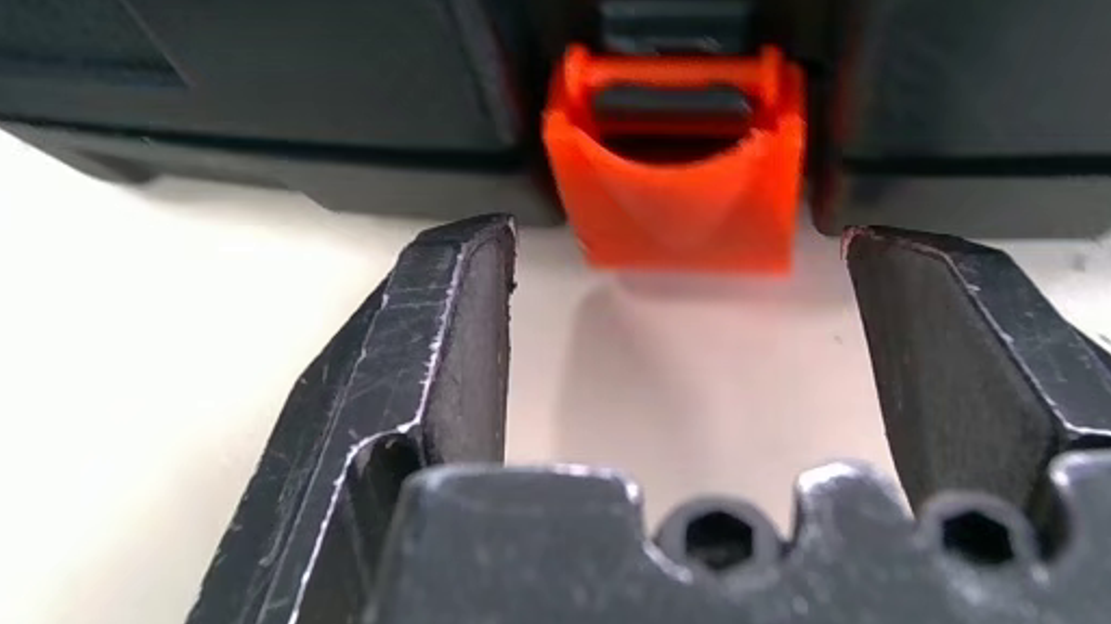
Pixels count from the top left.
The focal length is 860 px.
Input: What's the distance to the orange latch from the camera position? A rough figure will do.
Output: 4 inches
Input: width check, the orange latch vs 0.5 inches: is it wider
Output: yes
